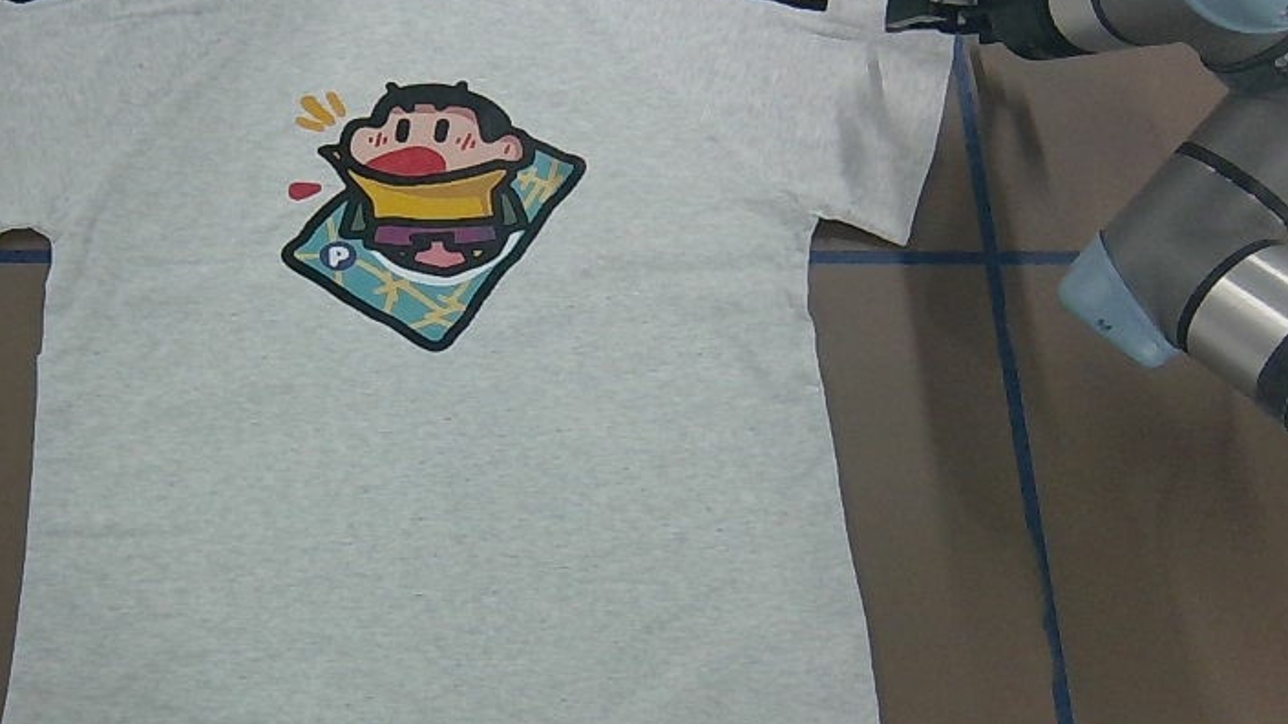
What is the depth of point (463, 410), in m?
0.86
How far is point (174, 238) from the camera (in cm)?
89.7
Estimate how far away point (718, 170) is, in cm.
92.4
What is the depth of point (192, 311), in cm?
88.2
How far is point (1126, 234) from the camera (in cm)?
72.7
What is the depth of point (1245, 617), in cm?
81.9
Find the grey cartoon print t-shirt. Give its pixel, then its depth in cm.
(432, 445), 84.7 cm
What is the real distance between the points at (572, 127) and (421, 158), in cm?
11.4
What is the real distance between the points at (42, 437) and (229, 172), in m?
0.23
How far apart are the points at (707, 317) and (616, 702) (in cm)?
27.3
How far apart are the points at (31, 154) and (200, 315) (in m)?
0.18
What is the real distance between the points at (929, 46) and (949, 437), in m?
0.31
